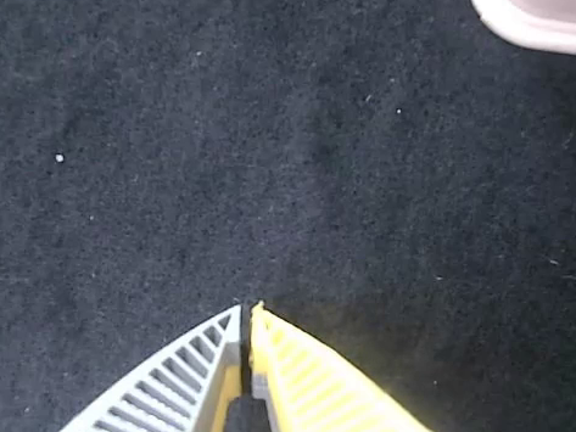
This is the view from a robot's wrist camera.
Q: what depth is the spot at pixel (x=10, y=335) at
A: 143 mm
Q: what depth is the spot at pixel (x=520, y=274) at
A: 131 mm
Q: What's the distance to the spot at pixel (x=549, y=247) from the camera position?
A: 131 mm
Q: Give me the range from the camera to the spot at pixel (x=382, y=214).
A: 136 mm
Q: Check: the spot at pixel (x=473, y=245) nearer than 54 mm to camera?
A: no
